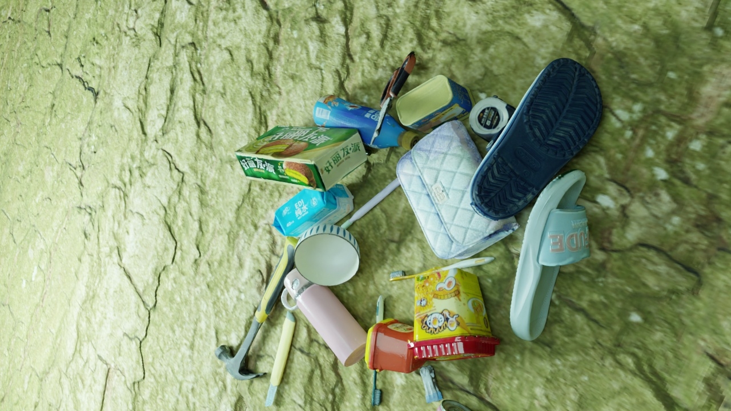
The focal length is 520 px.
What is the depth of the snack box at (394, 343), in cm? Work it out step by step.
Opposite edges: (365, 360), (425, 360)
Physical size across the view ≈ 9.7 cm
Size in pixels = 425 − 365 = 60 px
Distance from the camera = focal length × physical size ÷ size in pixels = 520 × 9.7 ÷ 60 = 84.1 cm
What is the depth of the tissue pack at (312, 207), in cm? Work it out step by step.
Opposite edges: (272, 225), (353, 196)
Physical size across the view ≈ 15.7 cm
Size in pixels = √((353 − 272)² + (225 − 196)²) = 86 px
Distance from the camera = focal length × physical size ÷ size in pixels = 520 × 15.7 ÷ 86 = 94.9 cm
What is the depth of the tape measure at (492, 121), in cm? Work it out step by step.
Opposite edges: (501, 99), (478, 136)
Physical size across the view ≈ 6.7 cm
Size in pixels = √((501 − 478)² + (136 − 99)²) = 44 px
Distance from the camera = focal length × physical size ÷ size in pixels = 520 × 6.7 ÷ 44 = 79.2 cm
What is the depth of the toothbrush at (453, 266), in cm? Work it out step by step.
Opposite edges: (390, 277), (494, 258)
Physical size across the view ≈ 17.2 cm
Size in pixels = √((494 − 390)² + (277 − 258)²) = 106 px
Distance from the camera = focal length × physical size ÷ size in pixels = 520 × 17.2 ÷ 106 = 84.4 cm
